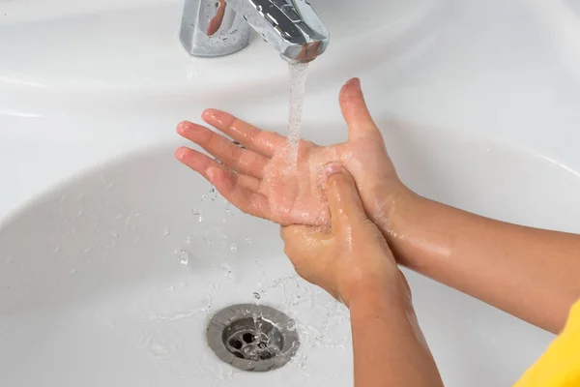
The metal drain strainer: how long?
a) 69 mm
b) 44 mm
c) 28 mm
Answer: a
